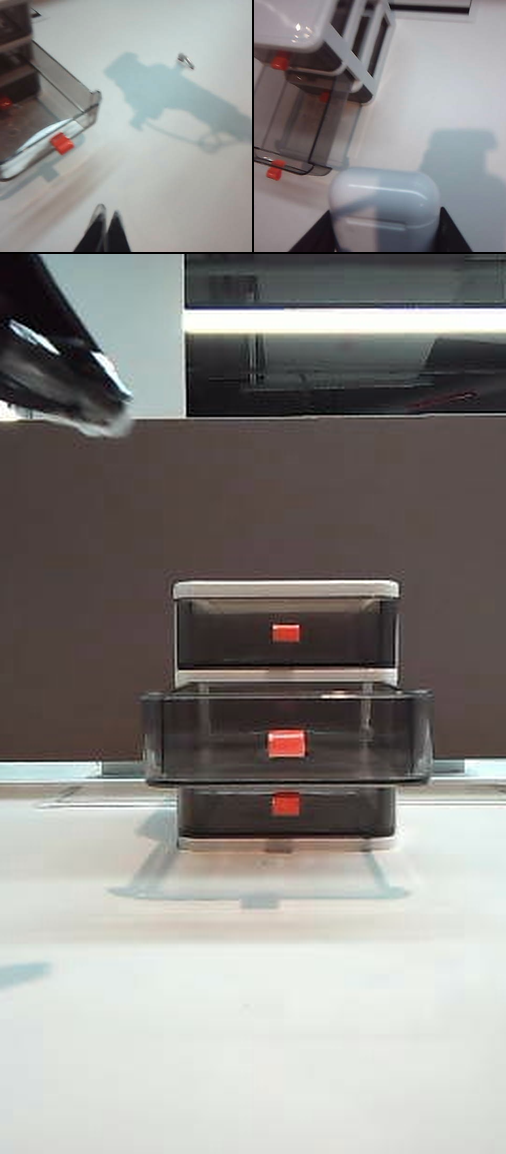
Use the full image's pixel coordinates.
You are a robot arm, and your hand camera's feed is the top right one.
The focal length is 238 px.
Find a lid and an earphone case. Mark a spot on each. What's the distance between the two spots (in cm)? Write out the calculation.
Lid: pixel (382, 191), depth ~ 8.3 cm
Earphone case: pixel (382, 210), depth ~ 8.2 cm
Difference in the image plane ~ 0.6 cm
Depth difference = 8.3 - 8.2 = 0.1 cm
Distance = sqrt(difference in the image plane**2 + depth difference**2) = sqrt(0.6**2 + 0.1**2) = 0.6 cm
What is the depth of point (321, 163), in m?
0.292
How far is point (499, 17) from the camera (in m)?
0.377
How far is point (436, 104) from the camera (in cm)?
35.9
